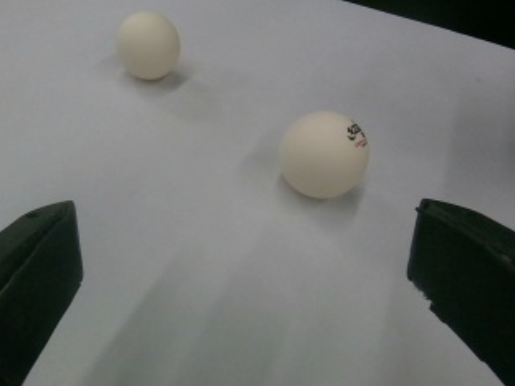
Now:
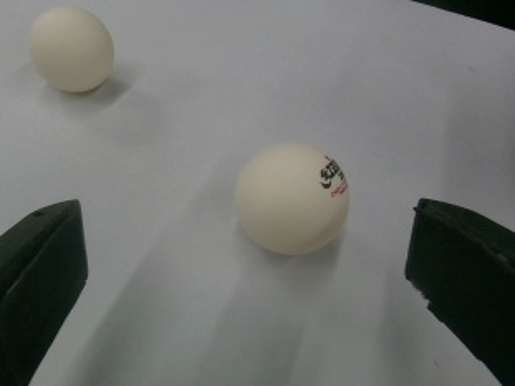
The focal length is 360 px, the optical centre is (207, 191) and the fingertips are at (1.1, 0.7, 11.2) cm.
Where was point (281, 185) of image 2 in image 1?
[316, 138]
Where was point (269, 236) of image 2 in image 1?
[304, 180]
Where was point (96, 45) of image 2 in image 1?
[167, 43]
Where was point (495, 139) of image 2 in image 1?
[497, 135]
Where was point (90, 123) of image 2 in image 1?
[156, 104]
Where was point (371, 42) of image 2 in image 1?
[392, 54]
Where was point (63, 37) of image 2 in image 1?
[145, 34]
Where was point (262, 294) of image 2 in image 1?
[291, 236]
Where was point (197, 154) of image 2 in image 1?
[245, 129]
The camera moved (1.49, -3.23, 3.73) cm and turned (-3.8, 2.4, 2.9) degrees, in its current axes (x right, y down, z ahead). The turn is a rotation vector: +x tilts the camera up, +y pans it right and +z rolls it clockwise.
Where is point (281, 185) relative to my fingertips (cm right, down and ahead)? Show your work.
In image 1: (316, 138)
Lens distortion: small
Without the rotation = (316, 138) rotated by (3.8, -2.4, -2.9) degrees = (298, 109)
Parallax in y = 109 - 185 = -76 px
Pixels from centre = 109 - 191 = -82 px
Depth = (focal length · move down - pixels from centre · move ahead) / parallax = (360 · (-3.23) - (-82) · 3.73) / (-76) = (-1162.8 - (-305.86)) / (-76) = -856.94 / (-76) = 11.3 cm
Right of the camera = (x - centre x) · depth / focal length = (281 - 207) · 11.3 / 360 = 2.3 cm
Down from the camera = (y - centre y) · depth / focal length = (185 - 191) · 11.3 / 360 = -0.2 cm
Offset = (right, down, depth) - fingertips = (2.3, -0.2, 11.3) - (1.1, 0.7, 11.2) = (1.2, -0.9, 0.1) cm
Between the fingers? yes
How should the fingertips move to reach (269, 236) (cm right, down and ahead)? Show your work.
In image 1: (304, 180)
Lens distortion: small
Without the rotation = (304, 180) rotated by (3.8, -2.4, -2.9) degrees = (287, 152)
Parallax in y = 152 - 236 = -84 px
Pixels from centre = 152 - 191 = -39 px
Depth = (focal length · move down - pixels from centre · move ahead) / parallax = (360 · (-3.23) - (-39) · 3.73) / (-84) = (-1162.8 - (-145.47)) / (-84) = -1017.33 / (-84) = 12.1 cm
Right of the camera = (x - centre x) · depth / focal length = (269 - 207) · 12.1 / 360 = 2.1 cm
Down from the camera = (y - centre y) · depth / focal length = (236 - 191) · 12.1 / 360 = 1.5 cm
Offset = (right, down, depth) - fingertips = (2.1, 1.5, 12.1) - (1.1, 0.7, 11.2) = (1.0, 0.8, 0.9) cm
Between the fingers? maybe
